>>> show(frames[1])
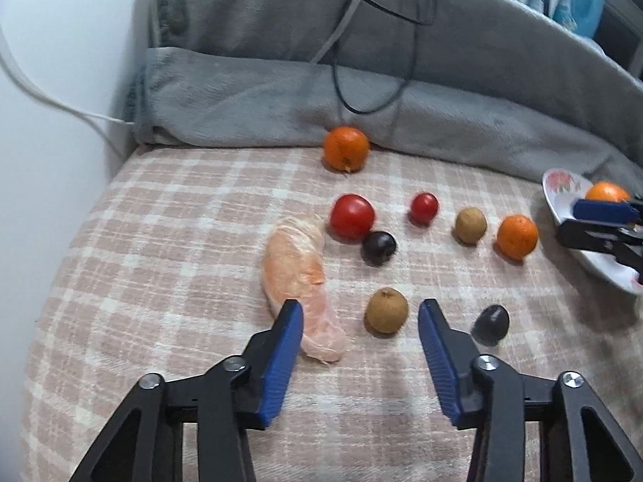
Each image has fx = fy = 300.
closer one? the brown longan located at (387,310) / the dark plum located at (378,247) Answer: the brown longan
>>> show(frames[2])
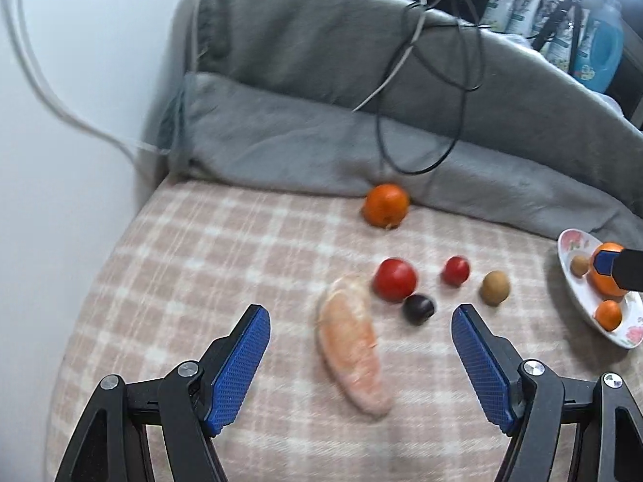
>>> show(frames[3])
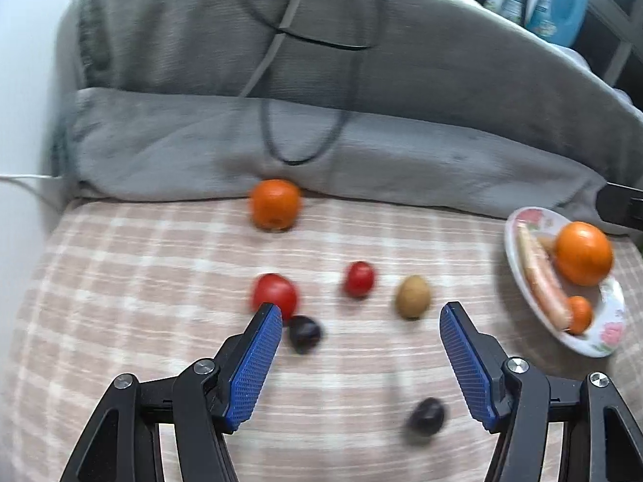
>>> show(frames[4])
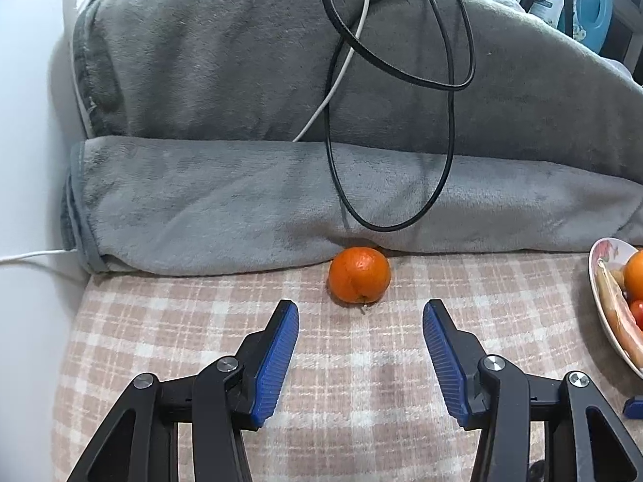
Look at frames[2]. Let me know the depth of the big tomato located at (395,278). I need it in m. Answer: 0.22 m, roughly.
